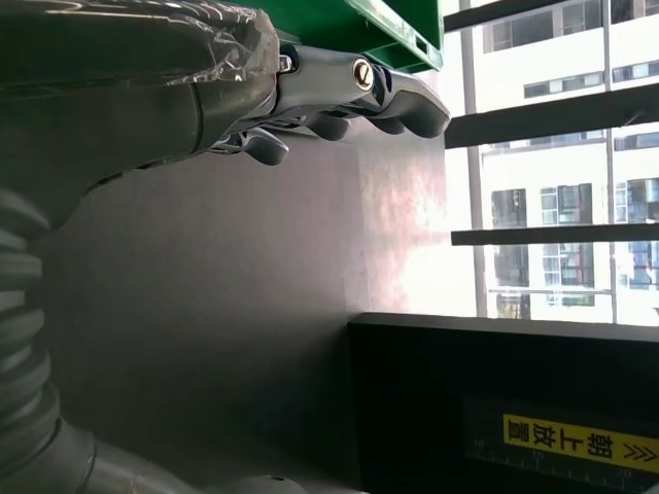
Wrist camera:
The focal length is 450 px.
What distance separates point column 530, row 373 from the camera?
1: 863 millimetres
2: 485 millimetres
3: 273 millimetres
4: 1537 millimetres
3
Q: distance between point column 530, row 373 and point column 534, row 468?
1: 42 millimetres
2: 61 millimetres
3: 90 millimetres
2
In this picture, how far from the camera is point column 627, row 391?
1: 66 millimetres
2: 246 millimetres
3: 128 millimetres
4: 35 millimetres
2
